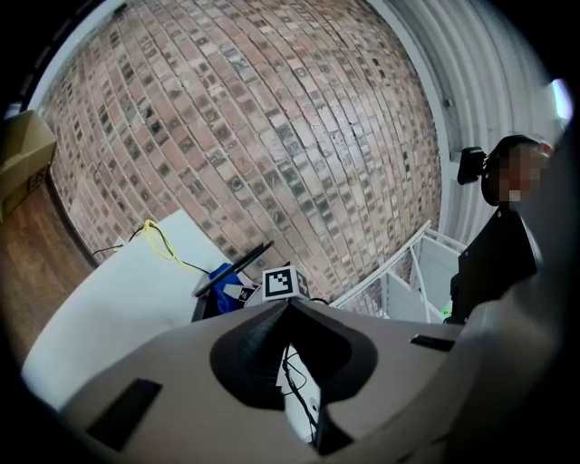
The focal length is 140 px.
Would you say the spot at pixel (294, 176) sits under 32cm away from the camera? Reply YES or NO.
=> NO
Camera distance of the spot at pixel (330, 182) in centimeters? Leave out the unit.
=> 55.8
Less than 70cm between the lens and the spot at pixel (325, 132)? Reply YES or NO.
=> YES
What depth would a depth sensor at the camera report for the spot at pixel (197, 211) in centimeters? Leave out the unit.
=> 45.6
